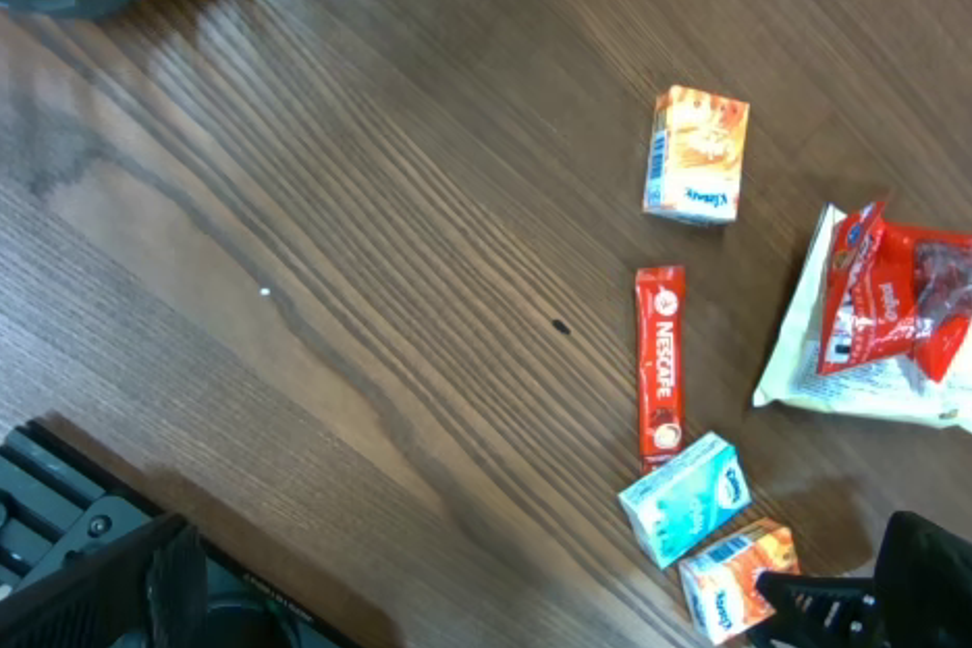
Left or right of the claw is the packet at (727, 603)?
right
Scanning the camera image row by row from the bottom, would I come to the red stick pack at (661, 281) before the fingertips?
no
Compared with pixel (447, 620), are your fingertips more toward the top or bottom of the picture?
top
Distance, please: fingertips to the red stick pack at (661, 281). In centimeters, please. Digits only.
33.1
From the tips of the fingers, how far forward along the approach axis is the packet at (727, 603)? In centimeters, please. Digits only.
22.3
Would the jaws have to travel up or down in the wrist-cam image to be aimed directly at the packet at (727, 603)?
down
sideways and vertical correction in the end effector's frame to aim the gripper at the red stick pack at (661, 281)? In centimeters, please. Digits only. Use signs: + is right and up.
(7.4, -9.4)
